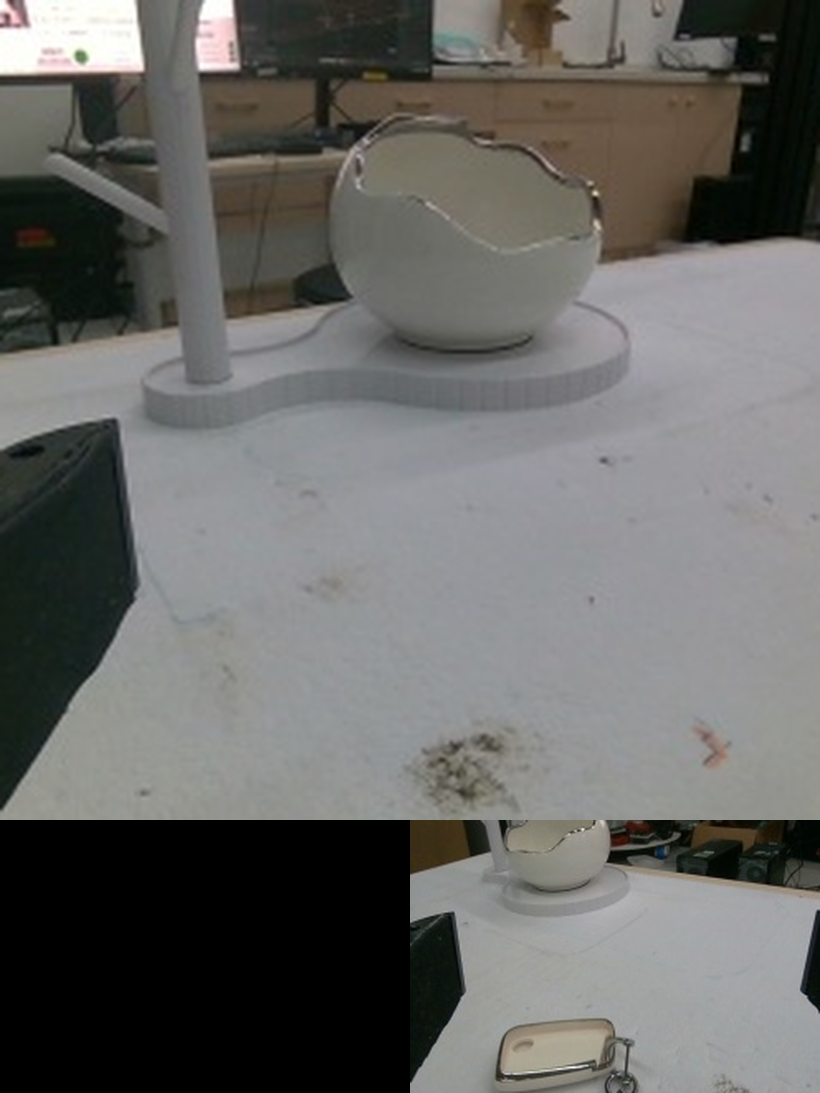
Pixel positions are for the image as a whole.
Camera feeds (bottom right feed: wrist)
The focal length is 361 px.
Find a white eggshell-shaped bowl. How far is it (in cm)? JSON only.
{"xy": [559, 844], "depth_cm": 40.0}
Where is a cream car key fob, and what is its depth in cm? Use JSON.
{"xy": [554, 1053], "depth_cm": 20.6}
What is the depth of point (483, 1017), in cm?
25.1
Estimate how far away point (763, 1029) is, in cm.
21.5
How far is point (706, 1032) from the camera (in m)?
0.216
